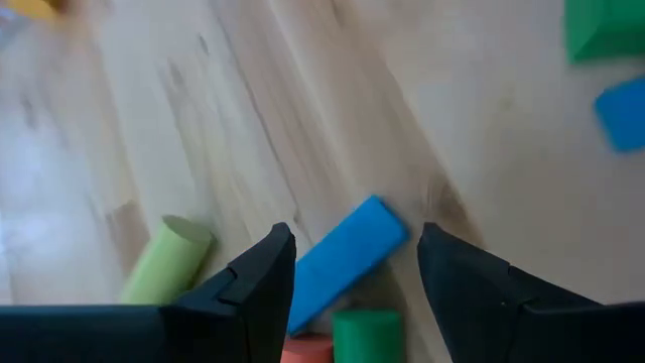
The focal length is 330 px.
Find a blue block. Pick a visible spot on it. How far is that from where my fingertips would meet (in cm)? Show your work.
Where the fingertips would meet: at (355, 241), depth ≈ 11.0 cm
Blue block: at (345, 258), depth ≈ 15.1 cm
Ahead = object depth - fingertip depth = 15.1 - 11.0 = 4.1 cm
Right of the fingertips ≈ -0.1 cm
Down from the fingertips ≈ 1.5 cm
Straight-line distance = √(ahead² + right² + down²) = √(4.1² + (-0.1)² + 1.5²) = 4.4 cm
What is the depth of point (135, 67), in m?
0.228
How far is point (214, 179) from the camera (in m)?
0.196
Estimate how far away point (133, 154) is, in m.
0.219
